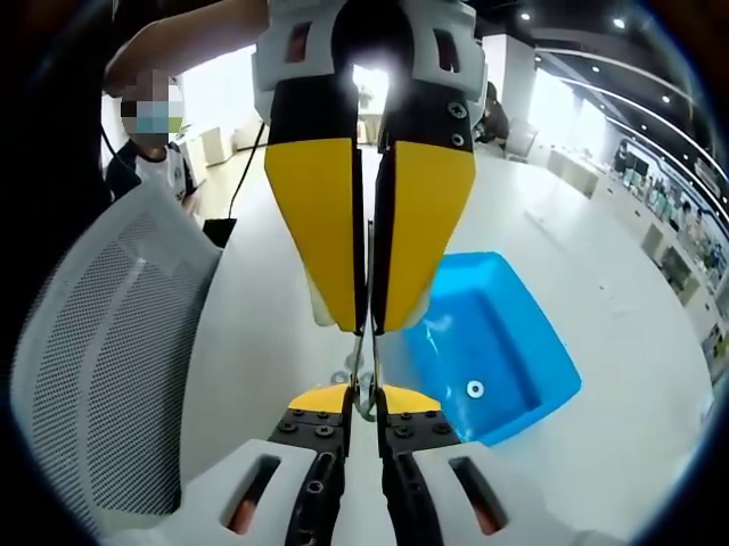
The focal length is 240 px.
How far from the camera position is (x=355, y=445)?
0.147 meters

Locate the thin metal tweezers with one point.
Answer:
(358, 361)

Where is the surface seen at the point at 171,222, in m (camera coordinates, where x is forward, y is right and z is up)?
(0.225, -0.248, 0.071)

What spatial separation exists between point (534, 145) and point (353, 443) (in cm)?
327.2

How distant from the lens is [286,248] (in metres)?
0.313

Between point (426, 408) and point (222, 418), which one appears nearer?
point (426, 408)

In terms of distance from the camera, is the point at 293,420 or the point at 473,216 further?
the point at 473,216

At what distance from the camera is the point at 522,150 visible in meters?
1.702

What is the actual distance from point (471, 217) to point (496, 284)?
19.8cm

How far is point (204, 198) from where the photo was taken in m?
2.156

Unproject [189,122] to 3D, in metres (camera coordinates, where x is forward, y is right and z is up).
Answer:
(2.634, -3.060, 2.694)

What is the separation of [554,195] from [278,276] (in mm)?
792

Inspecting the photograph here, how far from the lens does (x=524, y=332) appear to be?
7.44 inches

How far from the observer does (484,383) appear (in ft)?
0.583

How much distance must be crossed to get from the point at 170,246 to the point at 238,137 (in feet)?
14.594

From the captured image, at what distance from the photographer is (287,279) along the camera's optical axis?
0.271 meters

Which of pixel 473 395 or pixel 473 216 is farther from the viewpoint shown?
pixel 473 216

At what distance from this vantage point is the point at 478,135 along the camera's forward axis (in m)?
1.766
